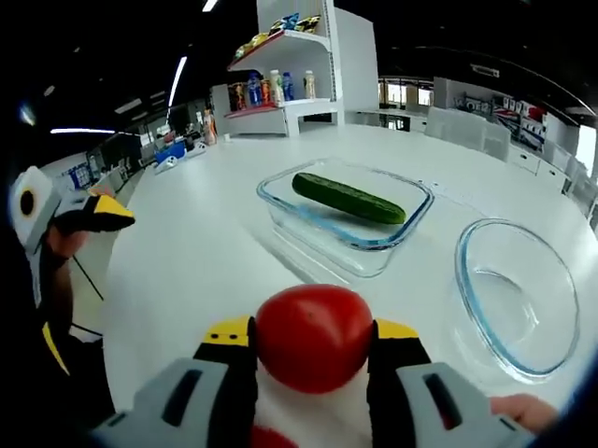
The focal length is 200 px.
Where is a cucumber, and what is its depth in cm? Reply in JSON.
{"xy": [322, 190], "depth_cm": 24.9}
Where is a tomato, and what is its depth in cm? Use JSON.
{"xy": [312, 327], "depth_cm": 7.8}
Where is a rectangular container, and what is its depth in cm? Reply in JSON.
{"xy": [356, 256], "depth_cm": 21.3}
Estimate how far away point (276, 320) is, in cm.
8.7
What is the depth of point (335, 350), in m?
0.072
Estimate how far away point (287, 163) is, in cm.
49.9
